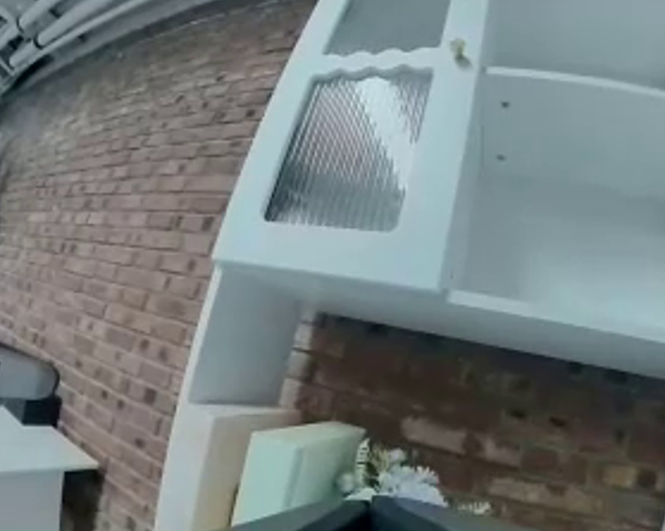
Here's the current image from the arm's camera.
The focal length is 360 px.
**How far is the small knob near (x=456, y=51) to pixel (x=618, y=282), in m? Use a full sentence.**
A string stretched from the small knob near (x=456, y=51) to pixel (x=618, y=282) would measure 0.440 m.

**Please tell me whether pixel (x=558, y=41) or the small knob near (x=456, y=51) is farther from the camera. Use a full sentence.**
Checking pixel (x=558, y=41) against the small knob near (x=456, y=51), the farther from the camera turns out to be pixel (x=558, y=41).

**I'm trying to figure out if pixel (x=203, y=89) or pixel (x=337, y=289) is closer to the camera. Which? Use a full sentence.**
For pixel (x=203, y=89) versus pixel (x=337, y=289), closer to the camera is pixel (x=337, y=289).

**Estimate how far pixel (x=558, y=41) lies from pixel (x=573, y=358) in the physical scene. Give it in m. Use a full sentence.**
A string stretched from pixel (x=573, y=358) to pixel (x=558, y=41) would measure 0.631 m.

